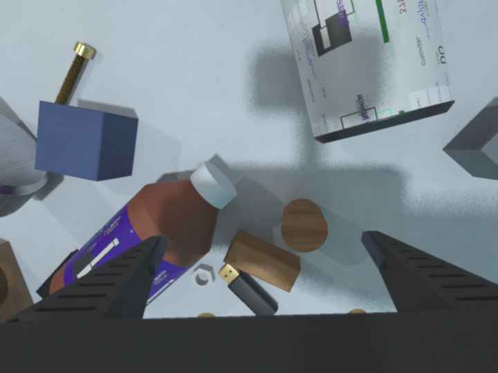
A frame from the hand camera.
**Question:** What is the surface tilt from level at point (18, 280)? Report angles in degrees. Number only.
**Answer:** 90

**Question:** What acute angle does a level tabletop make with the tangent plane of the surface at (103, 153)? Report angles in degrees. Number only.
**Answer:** 89

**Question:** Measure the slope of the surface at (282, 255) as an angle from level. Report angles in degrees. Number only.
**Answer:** 90

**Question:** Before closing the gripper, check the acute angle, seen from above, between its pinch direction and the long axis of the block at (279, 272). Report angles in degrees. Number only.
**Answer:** 25

